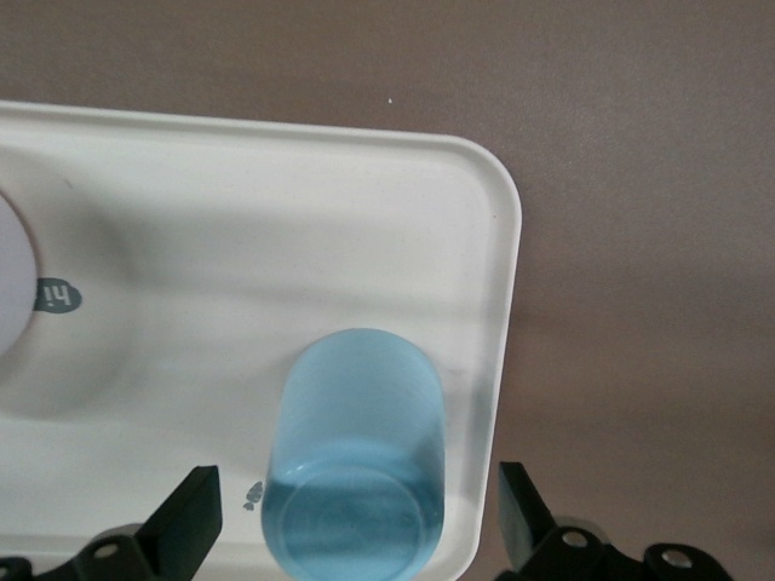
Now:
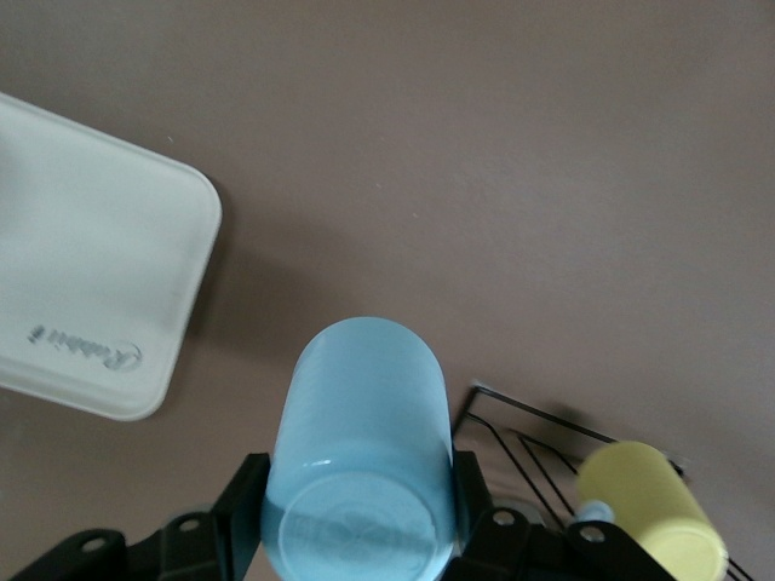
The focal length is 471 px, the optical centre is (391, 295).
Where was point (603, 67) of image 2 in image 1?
out of view
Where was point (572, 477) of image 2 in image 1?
out of view
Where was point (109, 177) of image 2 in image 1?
[301, 200]
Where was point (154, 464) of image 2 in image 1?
out of view
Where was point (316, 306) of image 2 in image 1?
[696, 323]
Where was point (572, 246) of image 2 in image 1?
out of view
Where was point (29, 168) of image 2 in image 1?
[167, 228]
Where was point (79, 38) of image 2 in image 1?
out of view
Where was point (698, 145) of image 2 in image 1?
out of view
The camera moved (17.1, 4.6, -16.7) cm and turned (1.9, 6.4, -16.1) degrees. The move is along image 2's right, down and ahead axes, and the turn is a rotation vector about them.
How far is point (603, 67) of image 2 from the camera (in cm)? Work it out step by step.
Same point in image 1: out of view, so can't triangulate
Depth ~ 37.7 cm
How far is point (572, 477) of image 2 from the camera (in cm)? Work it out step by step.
Same point in image 1: out of view, so can't triangulate
Depth ~ 45.0 cm
